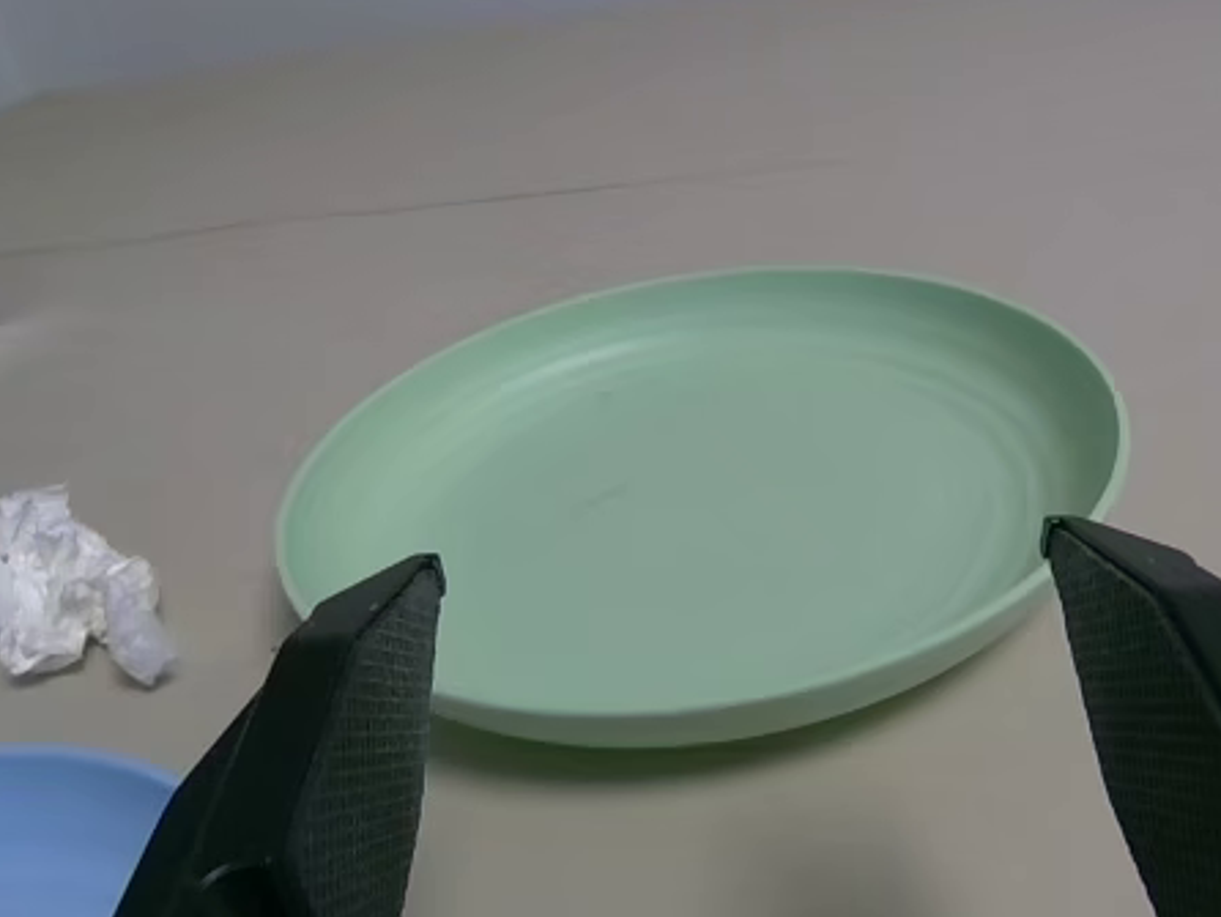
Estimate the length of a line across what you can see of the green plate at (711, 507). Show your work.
True size ≈ 18.1 cm
Opposite edges: (279, 569), (1127, 448)
Size in pixels = √((1127 − 279)² + (569 − 448)²) = 857 px
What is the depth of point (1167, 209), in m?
0.40
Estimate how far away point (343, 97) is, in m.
0.81
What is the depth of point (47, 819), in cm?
20.9
